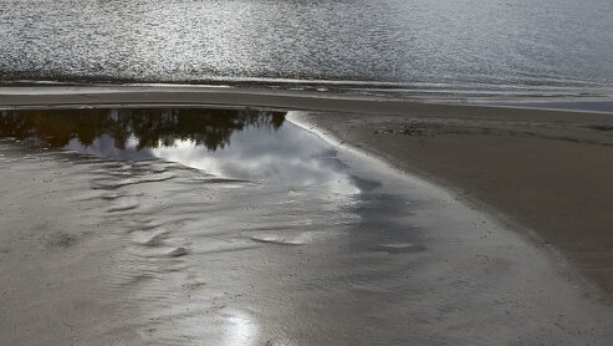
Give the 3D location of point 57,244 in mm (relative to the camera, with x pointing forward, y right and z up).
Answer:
(7195, -2421, -680)

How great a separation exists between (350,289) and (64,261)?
8.46 ft

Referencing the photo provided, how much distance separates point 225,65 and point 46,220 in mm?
16239

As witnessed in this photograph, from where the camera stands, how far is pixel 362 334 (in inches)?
224

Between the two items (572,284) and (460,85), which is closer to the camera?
(572,284)

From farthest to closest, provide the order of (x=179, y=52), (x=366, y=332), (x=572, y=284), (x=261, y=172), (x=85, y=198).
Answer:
(x=179, y=52)
(x=261, y=172)
(x=85, y=198)
(x=572, y=284)
(x=366, y=332)

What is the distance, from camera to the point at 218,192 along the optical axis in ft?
31.4

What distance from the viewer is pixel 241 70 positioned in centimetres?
2267

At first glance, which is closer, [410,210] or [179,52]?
[410,210]

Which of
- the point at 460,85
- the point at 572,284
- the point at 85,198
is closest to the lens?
the point at 572,284

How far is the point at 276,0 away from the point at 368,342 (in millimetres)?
61054

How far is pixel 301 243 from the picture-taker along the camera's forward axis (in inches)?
303

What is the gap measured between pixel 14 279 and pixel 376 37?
95.6ft

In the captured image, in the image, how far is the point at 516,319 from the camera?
19.9ft

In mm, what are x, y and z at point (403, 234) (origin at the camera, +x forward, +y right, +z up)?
(8164, 1029, -636)

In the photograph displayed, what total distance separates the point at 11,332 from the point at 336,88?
49.9 ft

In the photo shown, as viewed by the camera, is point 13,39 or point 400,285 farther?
point 13,39

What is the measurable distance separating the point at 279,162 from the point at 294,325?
19.6 feet

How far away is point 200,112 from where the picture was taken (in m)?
15.8

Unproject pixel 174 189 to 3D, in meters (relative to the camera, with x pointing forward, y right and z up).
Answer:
(9.57, -1.71, -0.20)

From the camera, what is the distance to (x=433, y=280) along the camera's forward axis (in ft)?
22.4

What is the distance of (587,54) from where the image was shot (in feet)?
93.0

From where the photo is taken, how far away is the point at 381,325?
19.2 ft
